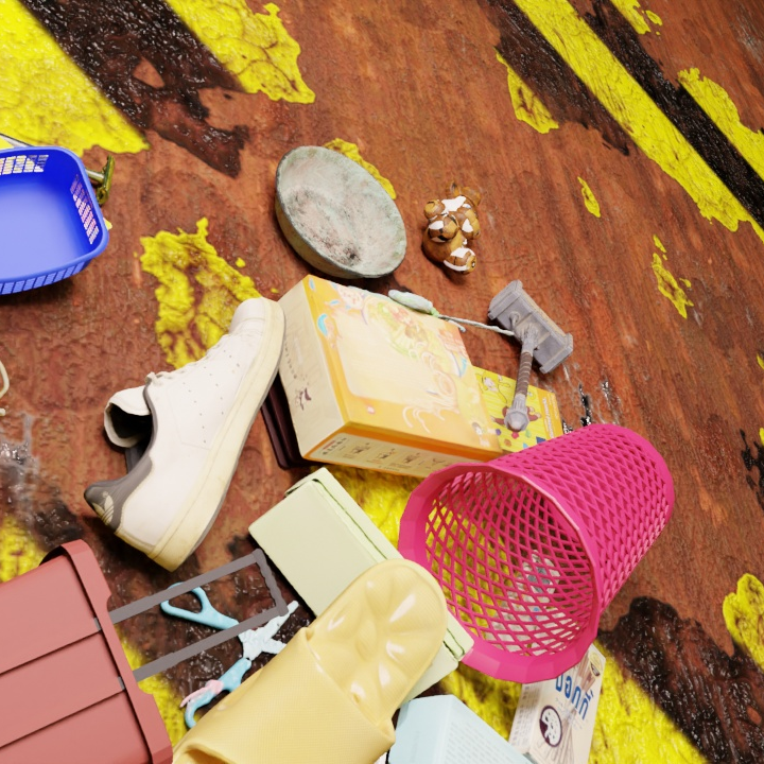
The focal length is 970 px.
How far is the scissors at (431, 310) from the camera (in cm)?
94.4
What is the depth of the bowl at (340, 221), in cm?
98.2
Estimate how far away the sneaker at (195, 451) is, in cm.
73.6
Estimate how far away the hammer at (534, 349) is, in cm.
96.6
